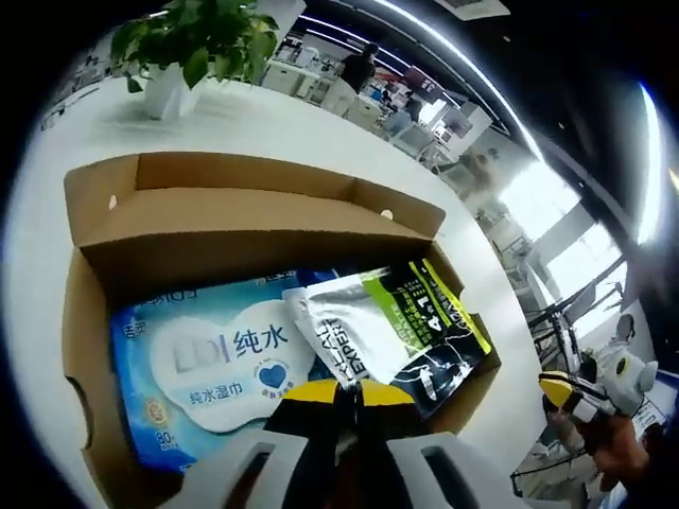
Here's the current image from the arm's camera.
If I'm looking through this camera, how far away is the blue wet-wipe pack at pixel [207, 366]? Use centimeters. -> about 10.1 cm
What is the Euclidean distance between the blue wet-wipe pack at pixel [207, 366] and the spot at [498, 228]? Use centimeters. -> about 469.9 cm
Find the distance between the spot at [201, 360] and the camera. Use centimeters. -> about 10.1 cm
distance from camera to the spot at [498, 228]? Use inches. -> about 141.9 in
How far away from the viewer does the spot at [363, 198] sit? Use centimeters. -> about 30.3 cm
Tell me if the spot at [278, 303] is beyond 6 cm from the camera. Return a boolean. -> true
